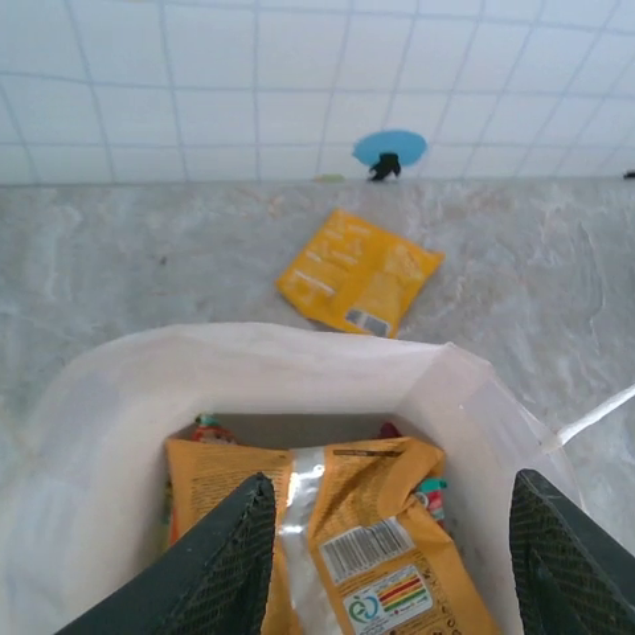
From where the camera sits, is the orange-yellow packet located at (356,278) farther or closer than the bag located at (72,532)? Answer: Farther.
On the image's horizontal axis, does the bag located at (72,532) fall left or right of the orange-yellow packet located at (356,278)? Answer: Left.
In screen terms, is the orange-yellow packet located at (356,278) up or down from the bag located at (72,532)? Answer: Up.
